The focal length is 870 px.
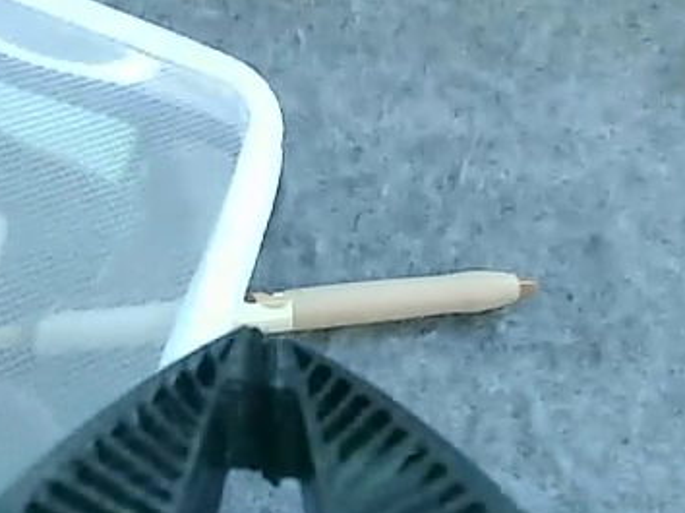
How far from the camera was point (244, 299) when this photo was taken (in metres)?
0.228

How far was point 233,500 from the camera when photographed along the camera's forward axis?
0.706 feet

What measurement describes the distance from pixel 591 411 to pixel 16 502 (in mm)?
176

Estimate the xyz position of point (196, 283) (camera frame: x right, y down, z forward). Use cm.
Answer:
(-3.9, 0.7, 23.0)

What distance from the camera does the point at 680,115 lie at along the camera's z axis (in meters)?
0.280

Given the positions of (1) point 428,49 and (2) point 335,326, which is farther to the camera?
(1) point 428,49

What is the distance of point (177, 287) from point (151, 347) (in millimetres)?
18

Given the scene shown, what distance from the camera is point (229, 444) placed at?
120 millimetres

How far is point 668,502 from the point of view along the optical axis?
230 mm

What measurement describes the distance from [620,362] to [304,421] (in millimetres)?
156

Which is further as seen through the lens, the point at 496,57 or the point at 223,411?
the point at 496,57

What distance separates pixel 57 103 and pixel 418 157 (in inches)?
4.26

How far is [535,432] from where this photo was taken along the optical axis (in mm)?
232

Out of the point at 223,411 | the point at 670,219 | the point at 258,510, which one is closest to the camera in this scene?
the point at 223,411

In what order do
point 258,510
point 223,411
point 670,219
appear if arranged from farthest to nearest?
point 670,219 → point 258,510 → point 223,411

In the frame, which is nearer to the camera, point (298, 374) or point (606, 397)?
point (298, 374)

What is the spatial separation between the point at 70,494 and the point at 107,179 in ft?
0.529

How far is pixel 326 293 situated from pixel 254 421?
0.110m

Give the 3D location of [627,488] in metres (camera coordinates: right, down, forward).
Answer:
(0.072, 0.059, 0.230)

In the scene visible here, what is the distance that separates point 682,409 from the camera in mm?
241

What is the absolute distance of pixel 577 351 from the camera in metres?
0.243

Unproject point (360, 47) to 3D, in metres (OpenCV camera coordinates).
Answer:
(0.006, -0.067, 0.274)

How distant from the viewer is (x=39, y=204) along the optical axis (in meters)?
0.239
